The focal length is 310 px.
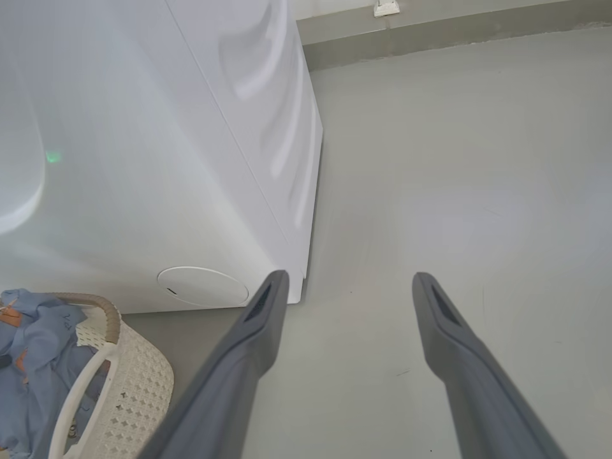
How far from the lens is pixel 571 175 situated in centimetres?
43.7

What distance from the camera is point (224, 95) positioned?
27.1 cm

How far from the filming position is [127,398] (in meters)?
0.332

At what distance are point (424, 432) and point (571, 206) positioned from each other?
36.8 cm

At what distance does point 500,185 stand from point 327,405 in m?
0.407

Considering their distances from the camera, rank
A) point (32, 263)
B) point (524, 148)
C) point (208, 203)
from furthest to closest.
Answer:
point (524, 148) → point (32, 263) → point (208, 203)

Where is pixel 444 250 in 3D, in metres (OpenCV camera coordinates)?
(0.194, 0.030, 0.422)

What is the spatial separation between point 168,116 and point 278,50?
0.281 meters

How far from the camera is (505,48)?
0.741 metres

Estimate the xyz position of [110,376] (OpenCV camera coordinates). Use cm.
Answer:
(-18.4, 13.9, 31.2)

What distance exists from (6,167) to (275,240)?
0.800ft

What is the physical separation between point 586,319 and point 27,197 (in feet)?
1.915

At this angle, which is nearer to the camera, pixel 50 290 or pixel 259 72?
pixel 259 72

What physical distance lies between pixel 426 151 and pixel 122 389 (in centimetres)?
56.8

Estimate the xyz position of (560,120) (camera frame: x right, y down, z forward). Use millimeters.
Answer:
(471, -204, 523)

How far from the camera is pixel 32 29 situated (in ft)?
0.564

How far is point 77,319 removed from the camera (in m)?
0.364

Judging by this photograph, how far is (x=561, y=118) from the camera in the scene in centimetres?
52.4

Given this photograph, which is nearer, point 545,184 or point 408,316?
point 408,316

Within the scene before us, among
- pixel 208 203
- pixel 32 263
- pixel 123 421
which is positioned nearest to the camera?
pixel 208 203

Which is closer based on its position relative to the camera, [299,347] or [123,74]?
[123,74]

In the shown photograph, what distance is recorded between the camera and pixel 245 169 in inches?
11.70

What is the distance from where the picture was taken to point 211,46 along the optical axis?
0.256 m
